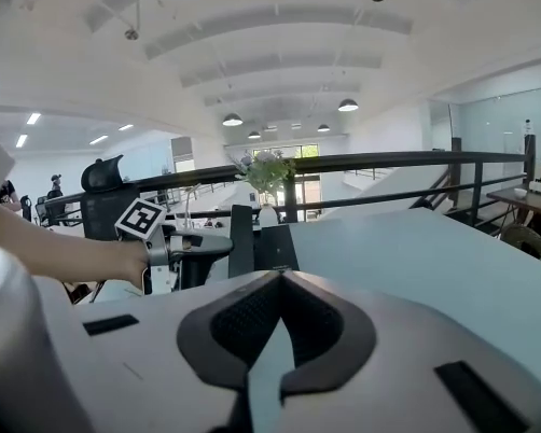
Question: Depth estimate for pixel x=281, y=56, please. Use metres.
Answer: Approximately 2.85 m.

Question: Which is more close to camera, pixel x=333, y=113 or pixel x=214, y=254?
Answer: Pixel x=214, y=254.

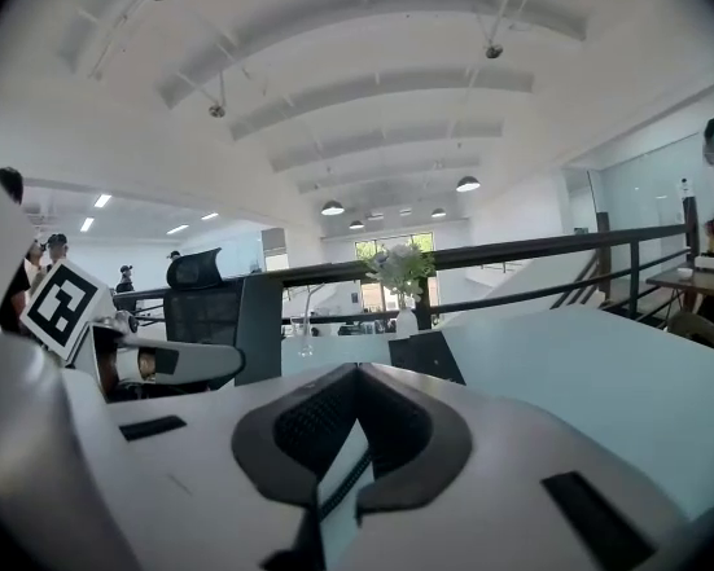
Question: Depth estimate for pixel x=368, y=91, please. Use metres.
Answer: Approximately 2.31 m.

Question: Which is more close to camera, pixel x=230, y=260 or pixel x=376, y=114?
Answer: Pixel x=376, y=114.

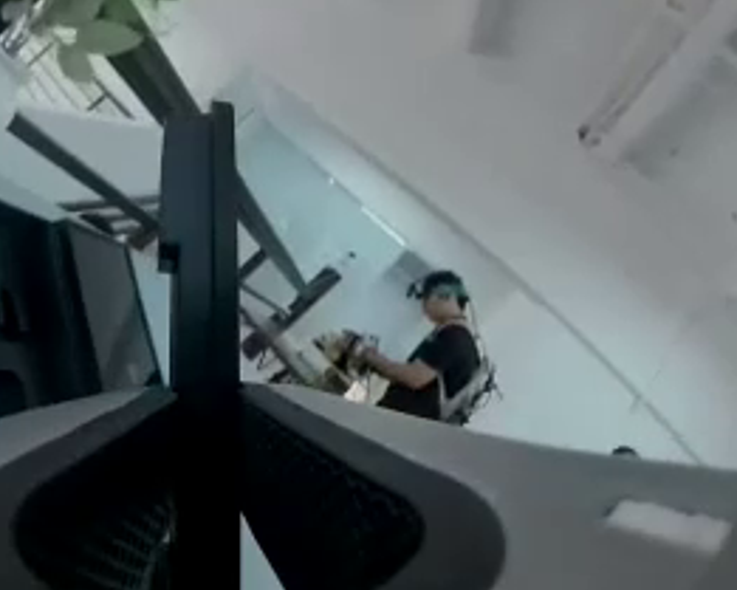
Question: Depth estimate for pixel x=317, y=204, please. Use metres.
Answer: Approximately 5.22 m.

